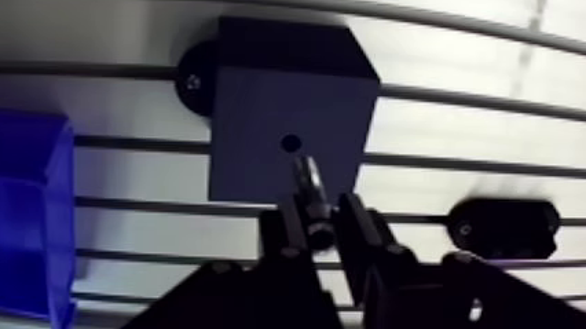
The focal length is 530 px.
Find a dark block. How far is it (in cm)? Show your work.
Pixel: (297, 81)
Endpoints: (214, 108), (370, 119)
Apparent size = √((370 - 214)² + (119 - 108)²) = 156 px
Actual size ≈ 7.2 cm
Distance = focal length × actual size / apparent size = 530 × 7.2 / 156 = 24.5 cm
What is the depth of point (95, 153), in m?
0.335
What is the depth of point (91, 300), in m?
0.418
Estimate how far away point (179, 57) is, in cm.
29.8
